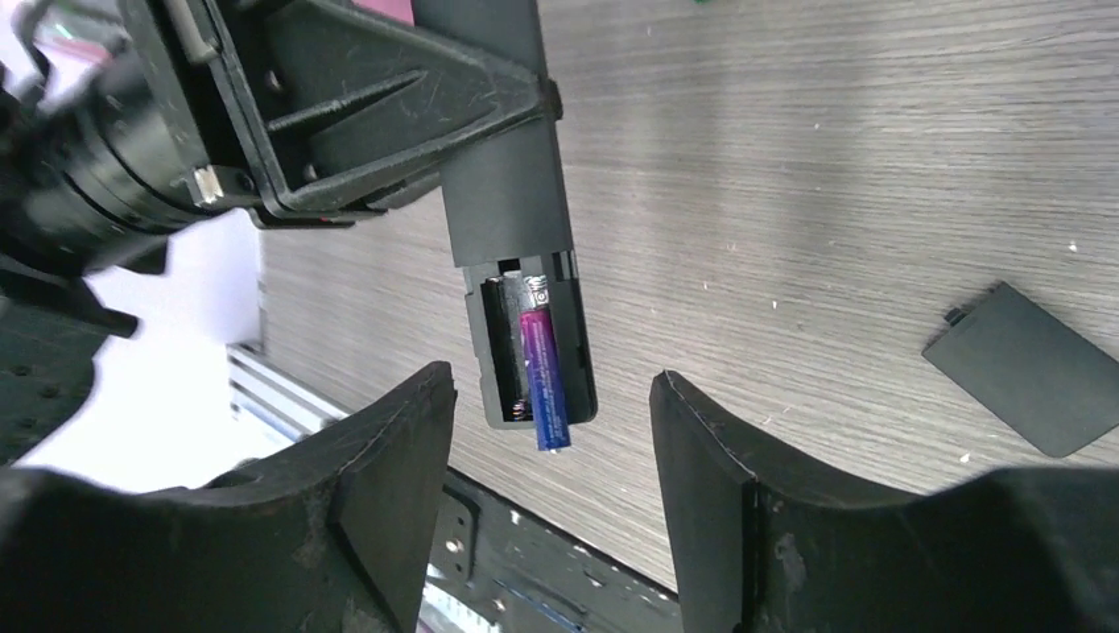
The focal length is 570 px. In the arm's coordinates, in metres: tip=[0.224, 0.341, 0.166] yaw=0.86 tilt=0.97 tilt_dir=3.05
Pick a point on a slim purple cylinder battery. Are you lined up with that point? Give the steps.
Slim purple cylinder battery: at (541, 356)
Spot straight below the gripper: (765, 320)
Error right in the image ≈ -0.018 m
Error up in the image ≈ 0.001 m
Image right, in the arm's axes = (cos(yaw), sin(yaw)) = (cos(0.86), sin(0.86)) = (0.652, 0.758)
Image up, in the arm's axes = (-sin(yaw), cos(yaw)) = (-0.758, 0.652)
Move = error right · image right + error up · image up = -0.018 · (0.652, 0.758) + 0.001 · (-0.758, 0.652) = (-0.012, -0.013) m
Target = tip + move = (0.224, 0.341) + (-0.012, -0.013) = (0.212, 0.328) m
Length of the move = √((-0.012)² + (-0.013)²) = 0.018 m
Lined up (within 0.02 m)? 0.018 < 0.02, so yes
